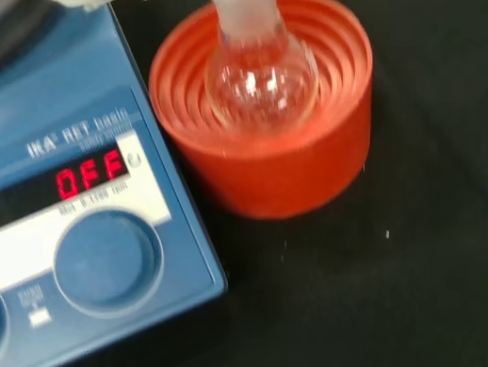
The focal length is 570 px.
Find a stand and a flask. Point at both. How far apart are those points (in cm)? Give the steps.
Stand: pixel (266, 156), depth: about 21.8 cm
Flask: pixel (258, 67), depth: about 22.9 cm
Gap in the image plane: about 3.6 cm
Depth gap = 22.9 - 21.8 = 1.1 cm
Distance = sqrt(gap in the image plane^2 + depth gap^2) = sqrt(3.6^2 + 1.1^2) = 3.8 cm
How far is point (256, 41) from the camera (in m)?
0.220
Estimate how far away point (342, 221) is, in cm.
24.9
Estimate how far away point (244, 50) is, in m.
0.224
